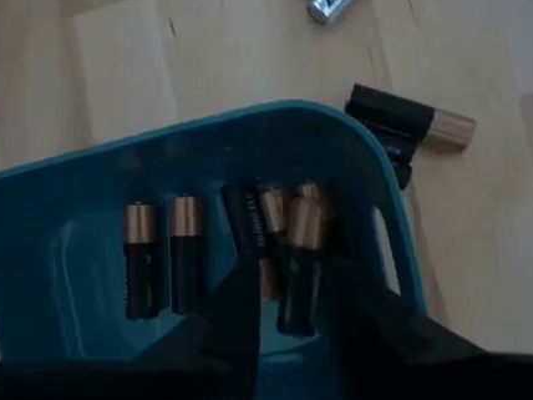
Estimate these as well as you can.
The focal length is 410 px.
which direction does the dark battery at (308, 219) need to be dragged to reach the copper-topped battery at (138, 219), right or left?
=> Left
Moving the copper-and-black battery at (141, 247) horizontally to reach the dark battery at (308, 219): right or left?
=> Right
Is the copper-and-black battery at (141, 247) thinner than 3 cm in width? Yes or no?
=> Yes
